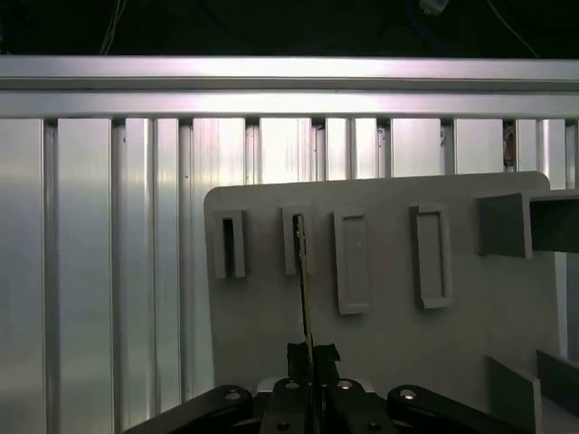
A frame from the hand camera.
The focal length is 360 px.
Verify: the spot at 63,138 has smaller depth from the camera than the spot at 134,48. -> yep
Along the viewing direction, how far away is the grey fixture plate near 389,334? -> about 207 millimetres
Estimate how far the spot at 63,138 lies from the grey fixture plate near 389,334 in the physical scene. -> about 225 millimetres
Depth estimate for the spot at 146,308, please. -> about 213 millimetres
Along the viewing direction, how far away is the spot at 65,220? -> about 212 millimetres
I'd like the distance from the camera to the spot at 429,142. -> about 218 millimetres
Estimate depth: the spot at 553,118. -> about 222 millimetres
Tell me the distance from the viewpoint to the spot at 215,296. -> about 205 millimetres
